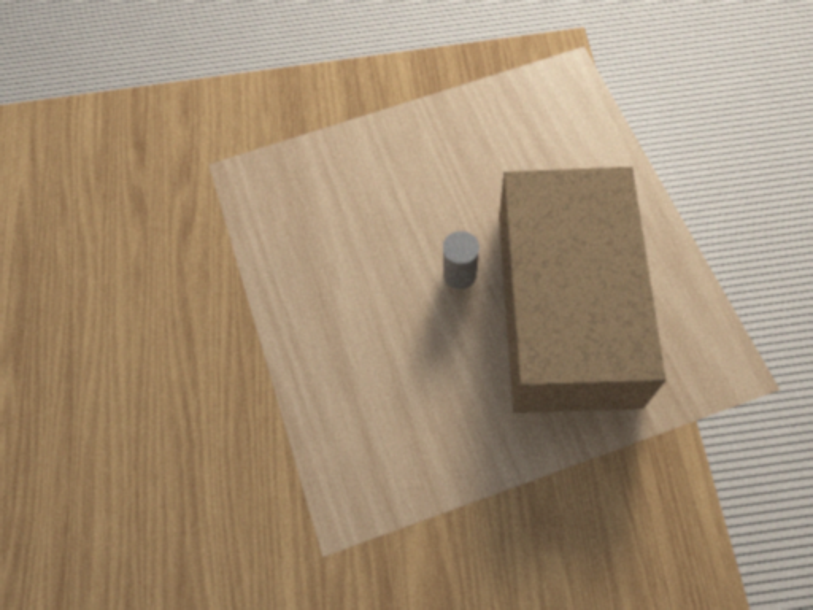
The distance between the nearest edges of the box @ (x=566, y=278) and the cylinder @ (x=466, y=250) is 0.9 inches.
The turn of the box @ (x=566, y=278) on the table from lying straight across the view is 89 degrees.
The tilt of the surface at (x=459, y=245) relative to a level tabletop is 0 degrees.
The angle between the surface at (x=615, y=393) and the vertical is 0 degrees.
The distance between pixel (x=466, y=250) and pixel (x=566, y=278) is 3.5 inches.
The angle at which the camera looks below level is 66 degrees.
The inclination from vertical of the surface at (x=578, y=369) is 90 degrees.
